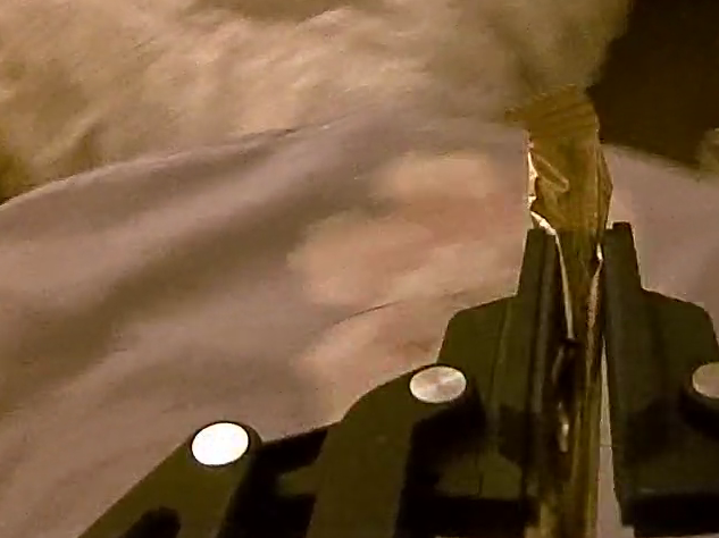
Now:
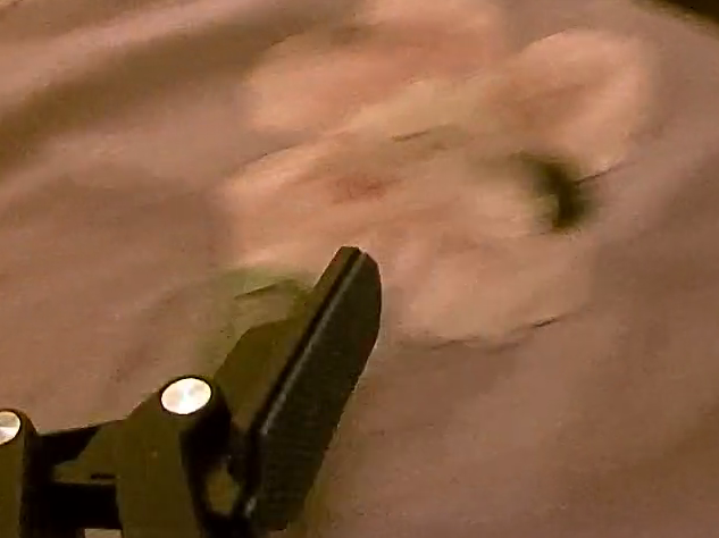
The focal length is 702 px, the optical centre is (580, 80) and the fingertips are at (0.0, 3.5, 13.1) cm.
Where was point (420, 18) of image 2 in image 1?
[432, 188]
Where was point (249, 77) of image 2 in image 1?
[299, 255]
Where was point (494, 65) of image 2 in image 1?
[502, 224]
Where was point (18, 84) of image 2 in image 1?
[84, 277]
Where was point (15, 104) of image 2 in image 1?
[86, 297]
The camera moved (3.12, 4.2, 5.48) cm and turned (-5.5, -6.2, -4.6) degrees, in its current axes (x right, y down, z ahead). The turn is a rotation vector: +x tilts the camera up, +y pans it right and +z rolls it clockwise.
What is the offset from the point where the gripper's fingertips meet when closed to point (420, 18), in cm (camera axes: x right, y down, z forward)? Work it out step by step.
In image 1: (432, 188)
Lens distortion: small
Without the rotation = (432, 188) rotated by (5.5, 6.2, 4.6) degrees = (506, 110)
Disparity in y = 110 − 18 = 92 px
Pixels from centre = 110 − 80 = 30 px
Depth = (focal length × move down − pixels from centre × move ahead) ÷ disparity = (702 × 4.2 − 30 × 5.48) ÷ 92 = (2948.4 − 164.4) ÷ 92 = 2784 ÷ 92 = 30.3 cm
Right of the camera = (x − centre x) × depth ÷ focal length = (420 − 580) × 30.3 ÷ 702 = -6.9 cm
Down from the camera = (y − centre y) × depth ÷ focal length = (18 − 80) × 30.3 ÷ 702 = -2.7 cm
From the fingertips = (right, down, depth) − fingertips = (-6.9, -2.7, 30.3) − (0.0, 3.5, 13.1) = (-6.9, -6.2, 17.2) cm
Between the fingers? no
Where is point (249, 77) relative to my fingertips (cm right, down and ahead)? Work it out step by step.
In image 1: (299, 255)
Lens distortion: large, but it mostly cancels out here
Without the rotation = (299, 255) rotated by (5.5, 6.2, 4.6) degrees = (378, 161)
Disparity in x = 378 − 249 = 129 px
Pixels from centre = 378 − 580 = -202 px
Depth = (focal length × move right − pixels from centre × move ahead) ÷ disparity = (702 × 3.12 − (-202) × 5.48) ÷ 129 = (2190.24 − (-1106.96)) ÷ 129 = 3297.2 ÷ 129 = 25.6 cm
Right of the camera ≈ -13.1 cm
Down from the camera ≈ -0.1 cm
From the fingertips = (right, down, depth) − fingertips = (-13.1, -0.1, 25.6) − (0.0, 3.5, 13.1) = (-13.1, -3.6, 12.5) cm
Between the fingers? no
